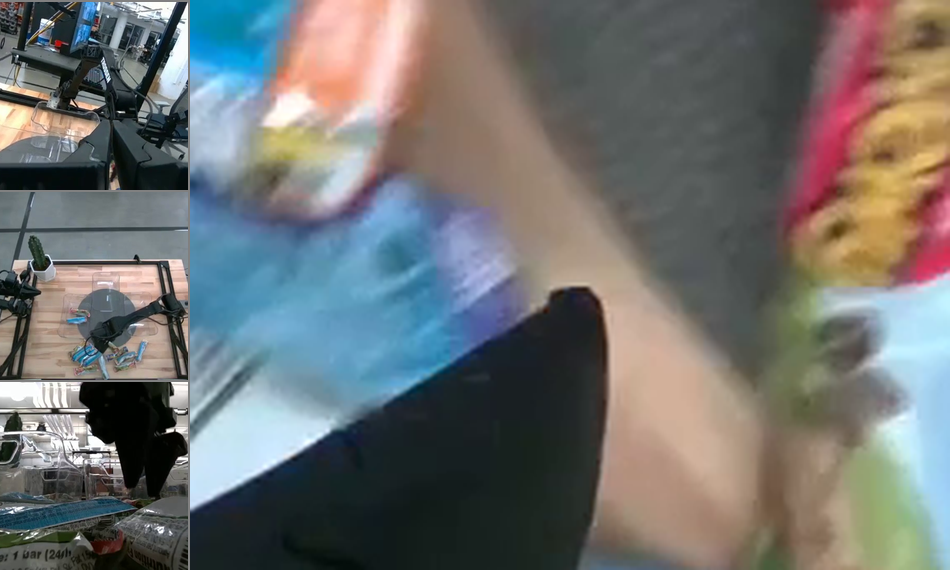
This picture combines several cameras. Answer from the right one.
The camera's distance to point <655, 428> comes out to seventeen centimetres.
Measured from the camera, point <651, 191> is fifteen centimetres away.
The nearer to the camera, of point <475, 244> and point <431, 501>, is point <431, 501>.
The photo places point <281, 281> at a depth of fourteen centimetres.
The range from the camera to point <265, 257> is fourteen centimetres.
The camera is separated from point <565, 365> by nine centimetres.
